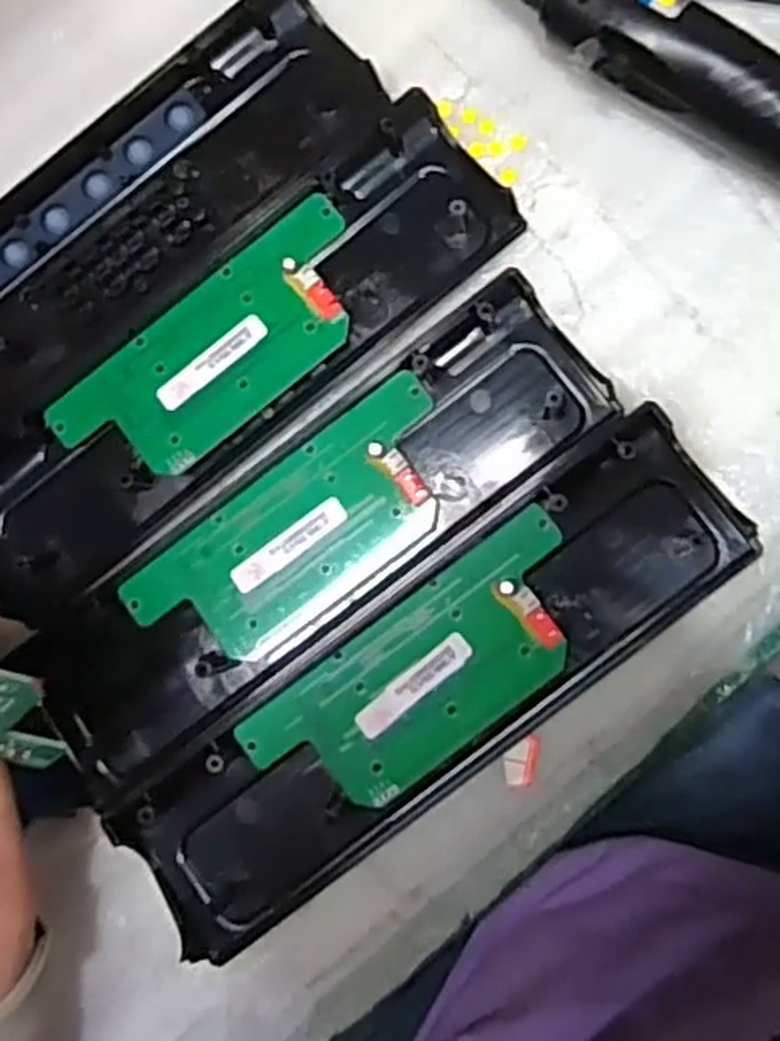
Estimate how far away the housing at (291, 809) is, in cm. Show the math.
Edges: (166, 905), (706, 476)
Physical size ≈ 24.8 cm
Apparent size = √((706 - 166)² + (905 - 476)²) = 690 px
Focal length ≈ 910 px
Depth = focal length · physical size / apparent size = 910 · 24.8 / 690 = 32.7 cm
